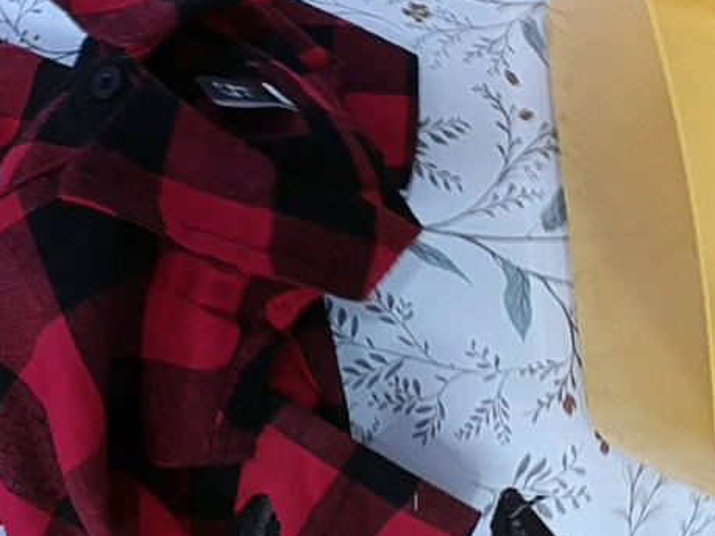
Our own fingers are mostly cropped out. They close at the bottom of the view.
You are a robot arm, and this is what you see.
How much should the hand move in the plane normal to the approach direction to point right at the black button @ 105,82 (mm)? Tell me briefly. Shift 90mm left and 69mm up.
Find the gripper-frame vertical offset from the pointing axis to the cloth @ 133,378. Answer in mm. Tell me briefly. Move the gripper 22mm down.
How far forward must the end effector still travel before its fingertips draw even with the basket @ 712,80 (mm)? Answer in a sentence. Projected onto the approach axis, the distance from the fingertips to the basket @ 712,80 comes to 256mm.
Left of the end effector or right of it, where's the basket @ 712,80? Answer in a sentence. Relative to the gripper, the basket @ 712,80 is on the right.
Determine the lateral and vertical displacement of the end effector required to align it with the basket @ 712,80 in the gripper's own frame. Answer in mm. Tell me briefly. It's 227mm right and 59mm up in the gripper's frame.
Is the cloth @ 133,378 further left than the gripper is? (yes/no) Yes.
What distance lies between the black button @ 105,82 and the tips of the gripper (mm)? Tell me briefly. The black button @ 105,82 sits 150mm from the gripper's fingertips.
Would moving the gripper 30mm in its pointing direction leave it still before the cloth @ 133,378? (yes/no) Yes.
